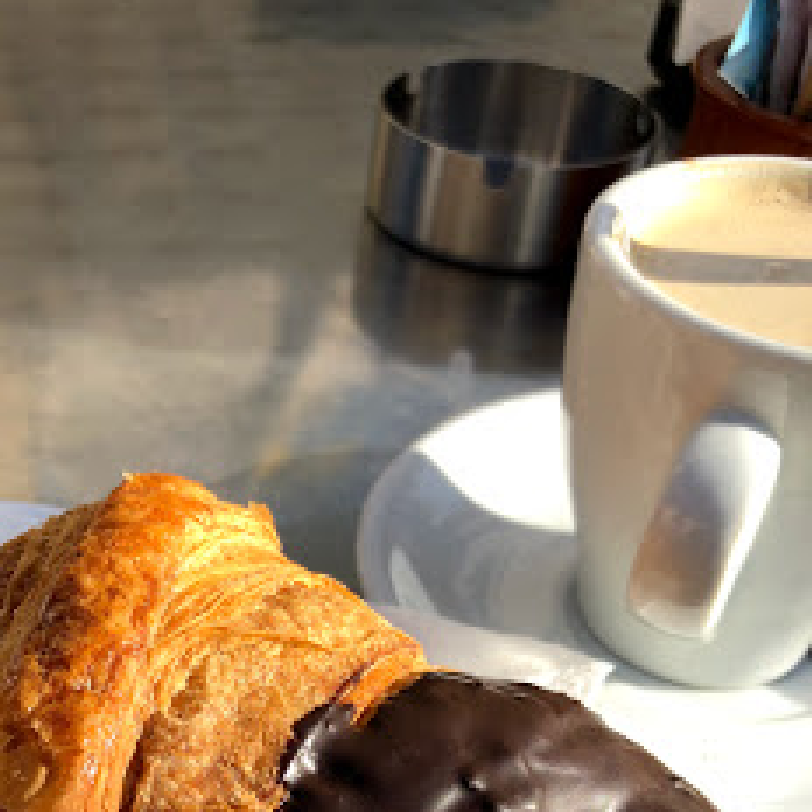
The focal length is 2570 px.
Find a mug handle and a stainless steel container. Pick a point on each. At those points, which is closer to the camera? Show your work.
Mug handle: at (705, 526), depth ≈ 47.6 cm
Stainless steel container: at (502, 159), depth ≈ 66.0 cm
Depths: 47.6 < 66.0
Answer: mug handle
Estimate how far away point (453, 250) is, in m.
0.688
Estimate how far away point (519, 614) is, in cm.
52.7
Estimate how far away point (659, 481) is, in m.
0.482
